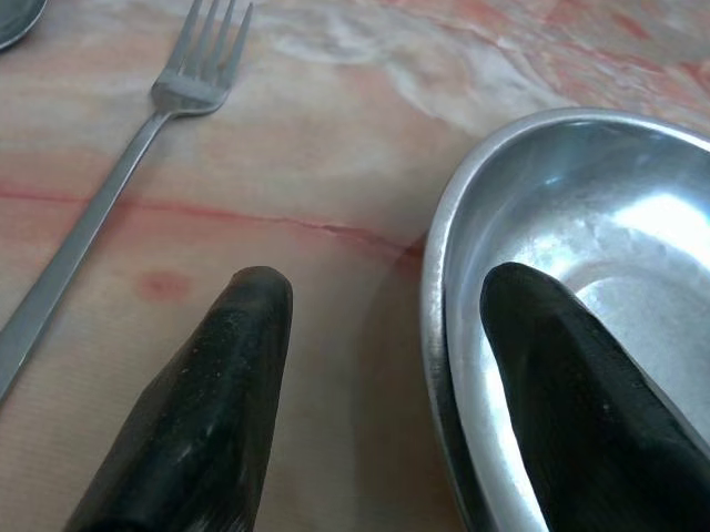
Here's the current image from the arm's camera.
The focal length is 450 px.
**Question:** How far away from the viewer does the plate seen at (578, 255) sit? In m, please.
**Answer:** 0.160 meters.

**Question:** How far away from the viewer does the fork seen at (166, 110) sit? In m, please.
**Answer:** 0.151 meters.

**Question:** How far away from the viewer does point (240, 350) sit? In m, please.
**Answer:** 0.067 meters.

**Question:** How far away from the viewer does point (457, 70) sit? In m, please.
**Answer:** 0.209 meters.

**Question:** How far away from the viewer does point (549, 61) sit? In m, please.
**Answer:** 0.235 meters.

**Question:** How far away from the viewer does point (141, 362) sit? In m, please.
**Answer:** 0.110 meters.

